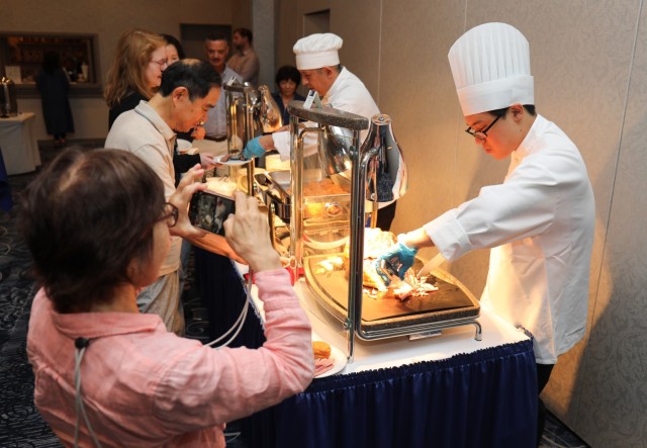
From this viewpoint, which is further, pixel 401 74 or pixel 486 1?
pixel 401 74

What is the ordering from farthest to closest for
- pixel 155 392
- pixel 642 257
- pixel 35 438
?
pixel 35 438 → pixel 642 257 → pixel 155 392

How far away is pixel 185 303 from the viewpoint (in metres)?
3.09

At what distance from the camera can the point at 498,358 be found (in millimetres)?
1315

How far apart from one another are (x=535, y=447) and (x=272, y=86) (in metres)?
5.38

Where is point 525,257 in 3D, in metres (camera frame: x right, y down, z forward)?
(0.50, 0.08, 1.42)

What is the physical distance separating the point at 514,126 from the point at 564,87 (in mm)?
637

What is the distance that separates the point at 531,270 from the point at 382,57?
222 centimetres

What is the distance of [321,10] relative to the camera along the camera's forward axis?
4.52 metres

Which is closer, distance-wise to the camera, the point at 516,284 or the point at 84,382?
the point at 84,382

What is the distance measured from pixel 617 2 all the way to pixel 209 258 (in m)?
1.85

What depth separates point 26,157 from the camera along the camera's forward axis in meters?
5.80

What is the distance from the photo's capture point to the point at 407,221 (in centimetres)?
322

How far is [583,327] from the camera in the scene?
148 centimetres

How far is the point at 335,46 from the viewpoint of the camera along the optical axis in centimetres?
266

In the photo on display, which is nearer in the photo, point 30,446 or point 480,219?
point 480,219

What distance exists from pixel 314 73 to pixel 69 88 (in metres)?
6.18

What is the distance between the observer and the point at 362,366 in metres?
1.25

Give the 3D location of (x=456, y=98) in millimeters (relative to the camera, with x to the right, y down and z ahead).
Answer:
(596, -562, 2553)

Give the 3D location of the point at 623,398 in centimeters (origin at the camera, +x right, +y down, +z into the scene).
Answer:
(93, 54, 177)

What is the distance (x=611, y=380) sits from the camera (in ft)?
5.96

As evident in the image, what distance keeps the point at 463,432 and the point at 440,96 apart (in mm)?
1751

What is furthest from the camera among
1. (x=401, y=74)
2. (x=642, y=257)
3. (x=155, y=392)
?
(x=401, y=74)
